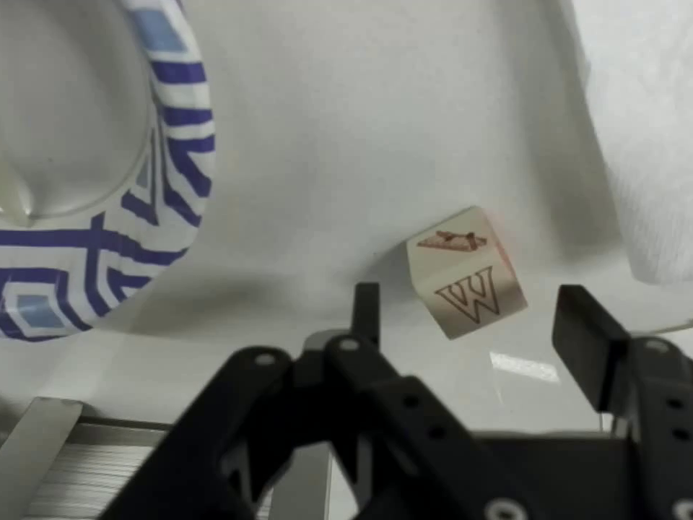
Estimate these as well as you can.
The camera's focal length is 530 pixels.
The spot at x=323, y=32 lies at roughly 16 centimeters from the camera.
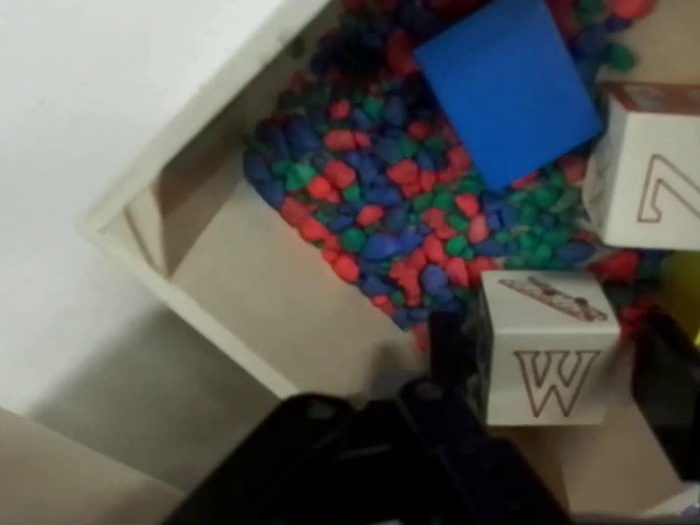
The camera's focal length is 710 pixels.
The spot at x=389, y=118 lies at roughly 17 centimeters from the camera.
